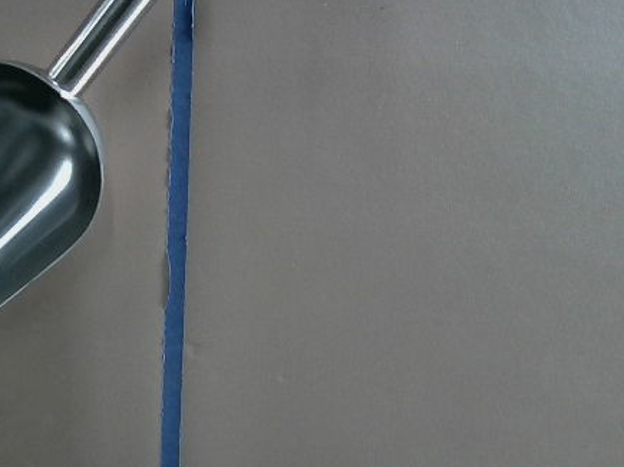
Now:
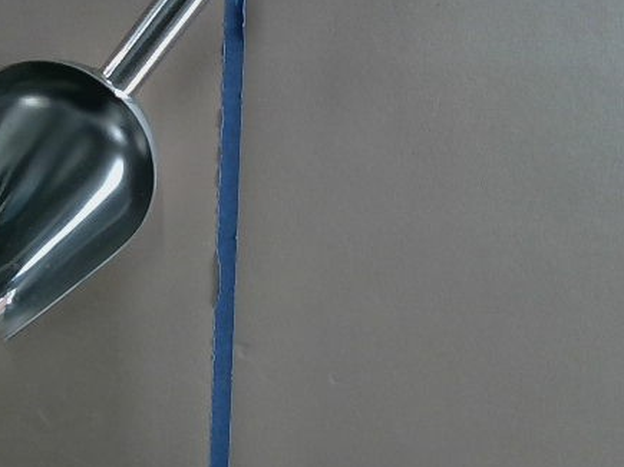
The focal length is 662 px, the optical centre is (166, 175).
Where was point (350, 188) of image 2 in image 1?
[298, 188]
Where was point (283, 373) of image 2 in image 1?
[232, 371]
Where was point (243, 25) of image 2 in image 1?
[192, 25]
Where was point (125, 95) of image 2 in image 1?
[71, 96]
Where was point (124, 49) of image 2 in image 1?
[70, 50]
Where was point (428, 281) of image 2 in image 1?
[373, 279]
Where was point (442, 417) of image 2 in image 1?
[387, 412]
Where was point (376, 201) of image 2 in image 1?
[323, 201]
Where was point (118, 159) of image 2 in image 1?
[66, 160]
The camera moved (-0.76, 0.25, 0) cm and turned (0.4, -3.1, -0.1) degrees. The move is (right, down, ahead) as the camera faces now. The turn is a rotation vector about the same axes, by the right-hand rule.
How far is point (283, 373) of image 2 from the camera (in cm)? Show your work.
Match in image 1: (232, 371)
Lens distortion: small
Corrected for the turn = (232, 371) rotated by (-0.4, 3.1, 0.1) degrees = (268, 378)
Shift in x = 268 - 283 = -15 px
Pixels from centre = 268 - 166 = 102 px
Depth = (focal length * move right - pixels from centre * move ahead) / shift = (662 * (-0.76) - 102 * 0) / (-15) = (-503.12 - 0) / (-15) = -503.12 / (-15) = 33.5 cm
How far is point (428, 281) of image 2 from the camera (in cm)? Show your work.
Match in image 1: (373, 279)
Lens distortion: small
Corrected for the turn = (373, 279) rotated by (-0.4, 3.1, 0.1) degrees = (413, 286)
Shift in x = 413 - 428 = -15 px
Pixels from centre = 413 - 166 = 247 px
Depth = (focal length * move right - pixels from centre * move ahead) / shift = (662 * (-0.76) - 247 * 0) / (-15) = (-503.12 - 0) / (-15) = -503.12 / (-15) = 33.5 cm
